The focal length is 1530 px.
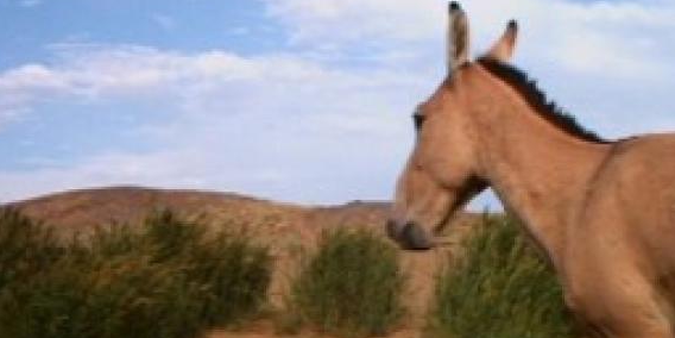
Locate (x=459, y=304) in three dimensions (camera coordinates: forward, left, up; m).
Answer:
(16.79, -1.34, -1.48)

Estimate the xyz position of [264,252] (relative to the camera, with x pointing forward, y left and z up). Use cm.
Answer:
(2061, 98, -113)

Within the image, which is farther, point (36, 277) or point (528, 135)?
point (36, 277)

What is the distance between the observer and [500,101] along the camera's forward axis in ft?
25.0

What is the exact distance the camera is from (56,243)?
60.2ft

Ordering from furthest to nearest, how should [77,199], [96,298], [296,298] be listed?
[77,199] > [296,298] > [96,298]

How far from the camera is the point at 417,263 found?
23.6 m

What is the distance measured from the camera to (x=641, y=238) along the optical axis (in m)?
6.58

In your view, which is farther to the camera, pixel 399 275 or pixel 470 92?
pixel 399 275

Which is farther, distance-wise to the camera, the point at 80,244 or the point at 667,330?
the point at 80,244

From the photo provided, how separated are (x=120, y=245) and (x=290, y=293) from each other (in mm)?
2250

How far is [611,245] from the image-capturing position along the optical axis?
6.64m

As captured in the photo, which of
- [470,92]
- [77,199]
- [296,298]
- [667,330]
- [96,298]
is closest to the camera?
[667,330]

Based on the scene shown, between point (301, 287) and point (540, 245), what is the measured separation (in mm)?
12045

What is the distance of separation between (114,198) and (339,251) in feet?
67.2

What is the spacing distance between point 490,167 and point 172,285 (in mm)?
10585

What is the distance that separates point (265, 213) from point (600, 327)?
30197mm

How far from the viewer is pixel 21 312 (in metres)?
16.1

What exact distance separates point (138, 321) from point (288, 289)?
11.3 ft

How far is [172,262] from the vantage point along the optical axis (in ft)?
60.8

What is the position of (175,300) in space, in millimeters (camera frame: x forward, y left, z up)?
(17725, 1869, -1515)

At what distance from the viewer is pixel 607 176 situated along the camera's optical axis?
272 inches

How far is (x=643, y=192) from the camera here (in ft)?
21.8
